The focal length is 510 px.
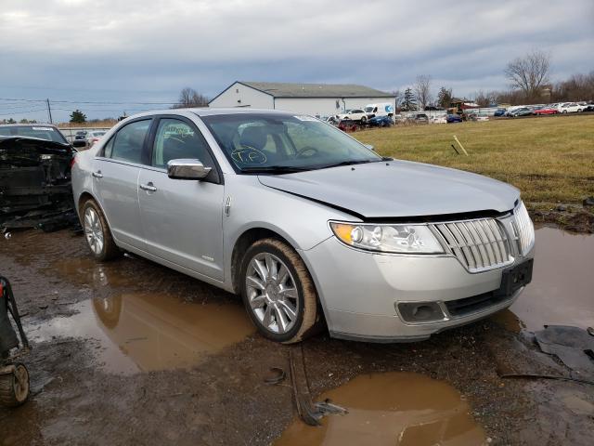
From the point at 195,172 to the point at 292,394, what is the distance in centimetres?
179

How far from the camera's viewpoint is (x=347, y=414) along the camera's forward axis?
109 inches

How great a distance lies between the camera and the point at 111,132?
561 cm

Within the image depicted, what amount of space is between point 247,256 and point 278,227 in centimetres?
45

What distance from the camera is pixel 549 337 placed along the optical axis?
3.52 metres

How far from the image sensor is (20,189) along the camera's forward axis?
7816mm

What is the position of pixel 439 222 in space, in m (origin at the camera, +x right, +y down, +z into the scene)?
(0.84, 0.00, 3.00)

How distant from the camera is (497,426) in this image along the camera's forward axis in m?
2.59

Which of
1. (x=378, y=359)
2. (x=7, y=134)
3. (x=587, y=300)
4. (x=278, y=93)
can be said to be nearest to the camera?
(x=378, y=359)

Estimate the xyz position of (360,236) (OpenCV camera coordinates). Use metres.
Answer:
(0.37, 0.08, 2.98)

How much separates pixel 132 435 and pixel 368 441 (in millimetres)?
1219

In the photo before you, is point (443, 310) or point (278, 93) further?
point (278, 93)

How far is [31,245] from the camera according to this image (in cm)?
711

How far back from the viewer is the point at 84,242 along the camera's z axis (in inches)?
276

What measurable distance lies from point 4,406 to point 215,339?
1.38m

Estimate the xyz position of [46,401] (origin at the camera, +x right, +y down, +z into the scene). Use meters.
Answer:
(-1.48, 1.06, 3.02)

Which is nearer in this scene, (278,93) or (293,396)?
(293,396)

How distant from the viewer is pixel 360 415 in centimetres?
276

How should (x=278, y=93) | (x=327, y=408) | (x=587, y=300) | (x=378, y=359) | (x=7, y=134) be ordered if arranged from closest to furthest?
(x=327, y=408) < (x=378, y=359) < (x=587, y=300) < (x=7, y=134) < (x=278, y=93)

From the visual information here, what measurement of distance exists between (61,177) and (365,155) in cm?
551

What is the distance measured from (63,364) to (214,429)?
143 cm

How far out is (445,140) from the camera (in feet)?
74.5
